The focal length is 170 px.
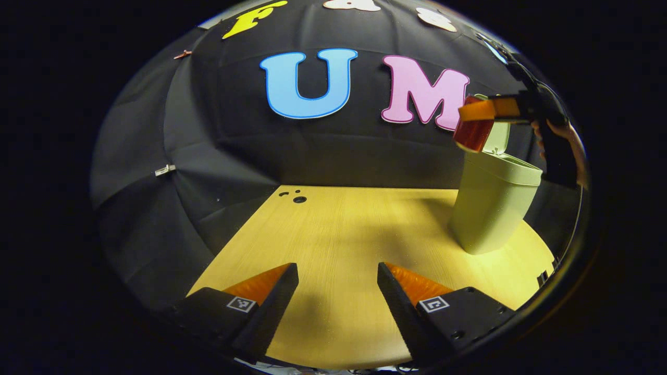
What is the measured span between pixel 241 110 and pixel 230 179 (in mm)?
341

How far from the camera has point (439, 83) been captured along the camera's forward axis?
1.235 feet

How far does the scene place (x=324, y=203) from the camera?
0.617 m

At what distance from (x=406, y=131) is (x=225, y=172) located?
2.464ft

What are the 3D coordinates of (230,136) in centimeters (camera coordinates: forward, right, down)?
(55.1, -42.6, -26.3)

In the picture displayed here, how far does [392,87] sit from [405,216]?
1.636 ft

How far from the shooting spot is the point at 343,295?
0.885 ft

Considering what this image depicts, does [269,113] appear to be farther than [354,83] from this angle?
Yes

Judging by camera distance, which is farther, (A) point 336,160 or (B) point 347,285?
(A) point 336,160

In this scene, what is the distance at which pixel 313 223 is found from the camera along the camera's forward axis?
50.5 centimetres

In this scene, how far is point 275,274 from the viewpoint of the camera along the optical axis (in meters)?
0.122

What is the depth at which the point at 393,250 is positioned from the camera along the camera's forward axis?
38.3 centimetres

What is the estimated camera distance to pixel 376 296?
0.262 m

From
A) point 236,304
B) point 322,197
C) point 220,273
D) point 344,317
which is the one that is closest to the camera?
point 236,304

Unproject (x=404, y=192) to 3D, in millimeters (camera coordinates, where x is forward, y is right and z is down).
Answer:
(682, 302, -2)

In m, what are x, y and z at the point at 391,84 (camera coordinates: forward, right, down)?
(0.418, 0.189, -0.412)

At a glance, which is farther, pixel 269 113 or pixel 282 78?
pixel 269 113

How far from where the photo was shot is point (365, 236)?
44.2 centimetres

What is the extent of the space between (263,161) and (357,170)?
38.4 centimetres

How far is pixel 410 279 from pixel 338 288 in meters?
0.230

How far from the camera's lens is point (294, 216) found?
0.538m

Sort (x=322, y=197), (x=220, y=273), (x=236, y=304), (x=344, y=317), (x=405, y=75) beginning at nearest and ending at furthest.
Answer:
(x=236, y=304), (x=344, y=317), (x=220, y=273), (x=405, y=75), (x=322, y=197)

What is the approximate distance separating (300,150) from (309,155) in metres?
0.042
